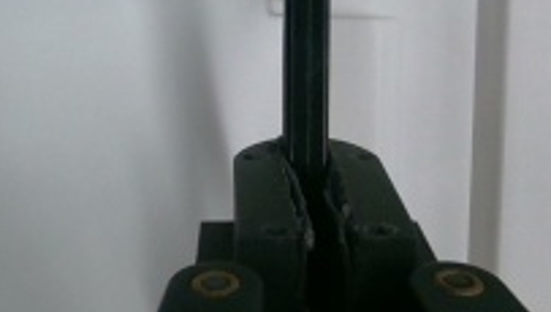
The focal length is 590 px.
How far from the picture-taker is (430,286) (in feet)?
0.238

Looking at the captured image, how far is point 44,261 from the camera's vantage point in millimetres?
176

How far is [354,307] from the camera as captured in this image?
7.8cm

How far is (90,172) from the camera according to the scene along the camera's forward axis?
17.6 cm

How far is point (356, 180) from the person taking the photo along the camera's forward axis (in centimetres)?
9.2

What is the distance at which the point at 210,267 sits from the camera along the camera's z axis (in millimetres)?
75

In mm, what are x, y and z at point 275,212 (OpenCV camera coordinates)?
(0, 8, 84)

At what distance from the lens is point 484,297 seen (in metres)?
0.071

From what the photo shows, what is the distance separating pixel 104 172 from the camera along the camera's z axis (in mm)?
177

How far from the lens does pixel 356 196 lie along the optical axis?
8.7cm
